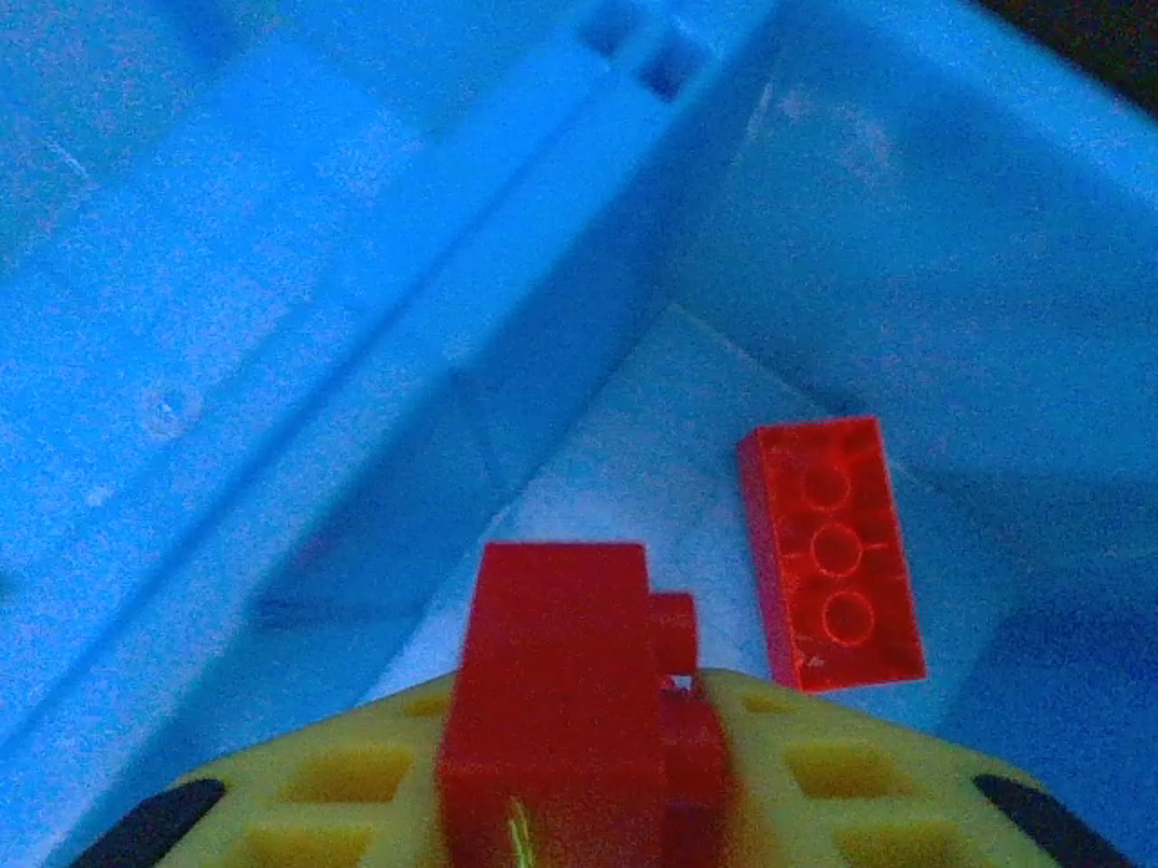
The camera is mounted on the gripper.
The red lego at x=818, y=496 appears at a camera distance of 17.4 centimeters.
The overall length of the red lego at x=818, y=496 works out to 6.4 centimeters.
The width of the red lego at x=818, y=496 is 3.5 centimeters.
